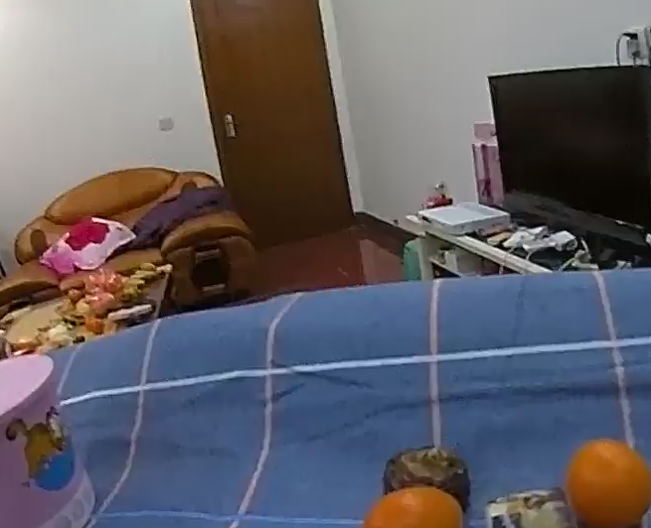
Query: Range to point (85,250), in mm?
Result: 3176mm.
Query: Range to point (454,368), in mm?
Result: 290mm.
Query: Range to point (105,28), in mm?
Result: 3866mm.
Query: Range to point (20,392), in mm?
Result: 264mm.
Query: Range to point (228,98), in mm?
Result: 4182mm.
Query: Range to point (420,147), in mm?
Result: 3203mm.
